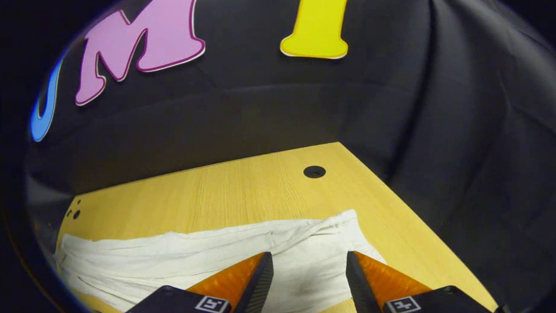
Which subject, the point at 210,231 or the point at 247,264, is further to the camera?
the point at 210,231

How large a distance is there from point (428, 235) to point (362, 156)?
421mm

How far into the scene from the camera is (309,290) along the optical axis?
19.0 centimetres

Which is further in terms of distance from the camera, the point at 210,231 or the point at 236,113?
the point at 236,113

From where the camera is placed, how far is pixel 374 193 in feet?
1.22

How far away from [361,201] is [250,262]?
0.986 feet

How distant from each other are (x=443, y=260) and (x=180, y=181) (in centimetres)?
60.7

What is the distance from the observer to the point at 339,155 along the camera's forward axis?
534 millimetres

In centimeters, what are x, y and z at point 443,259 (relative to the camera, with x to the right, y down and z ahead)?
(26.8, 19.2, 18.3)

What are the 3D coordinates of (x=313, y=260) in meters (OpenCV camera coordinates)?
(0.046, 0.169, 0.235)

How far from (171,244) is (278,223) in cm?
20.8

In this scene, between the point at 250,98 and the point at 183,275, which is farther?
the point at 250,98

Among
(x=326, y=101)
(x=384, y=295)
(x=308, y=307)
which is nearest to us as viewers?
(x=384, y=295)

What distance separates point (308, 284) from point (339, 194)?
0.756 feet

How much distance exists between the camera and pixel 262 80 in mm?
409

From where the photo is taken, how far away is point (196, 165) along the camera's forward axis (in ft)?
1.63

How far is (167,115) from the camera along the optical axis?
385mm

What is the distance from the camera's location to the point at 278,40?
0.35 meters

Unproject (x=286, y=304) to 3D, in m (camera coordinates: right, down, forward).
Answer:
(0.001, 0.209, 0.173)

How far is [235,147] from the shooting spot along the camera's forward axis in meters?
0.50

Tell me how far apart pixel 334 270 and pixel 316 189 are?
0.21 meters

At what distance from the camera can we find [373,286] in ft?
0.25

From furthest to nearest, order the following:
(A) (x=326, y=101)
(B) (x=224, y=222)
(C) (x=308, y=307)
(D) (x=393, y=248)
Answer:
(A) (x=326, y=101), (B) (x=224, y=222), (D) (x=393, y=248), (C) (x=308, y=307)
